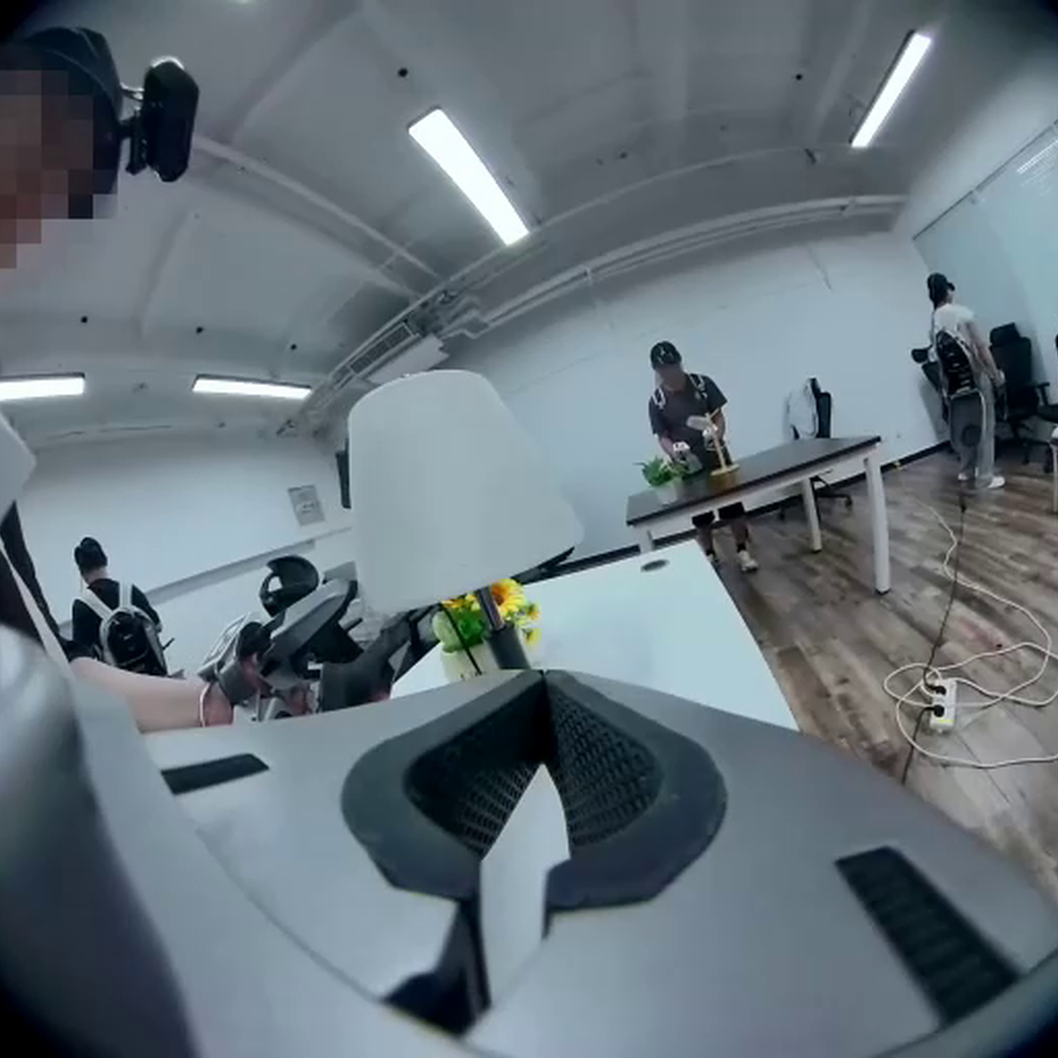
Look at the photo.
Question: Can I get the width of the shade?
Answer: Roughly 0.159 metres.

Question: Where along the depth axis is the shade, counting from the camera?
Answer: Roughly 0.218 metres.

